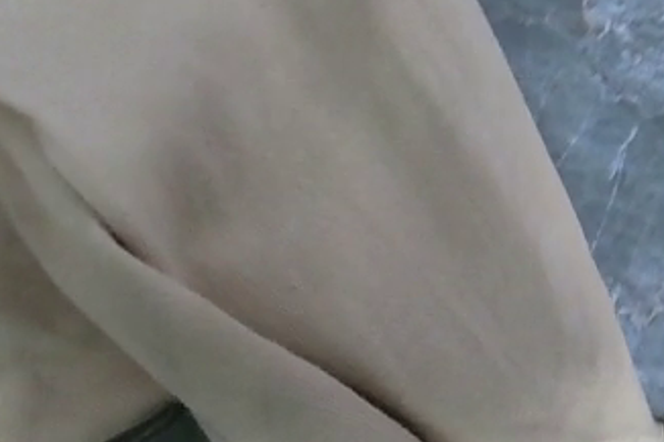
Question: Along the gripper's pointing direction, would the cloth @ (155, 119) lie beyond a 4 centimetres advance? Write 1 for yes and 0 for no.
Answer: 0

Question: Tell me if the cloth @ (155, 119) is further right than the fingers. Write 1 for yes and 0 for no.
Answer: 0

